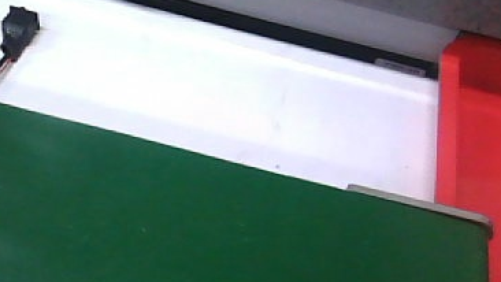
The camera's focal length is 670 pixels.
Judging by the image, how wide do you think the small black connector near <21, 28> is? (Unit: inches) Approximately 0.9 inches.
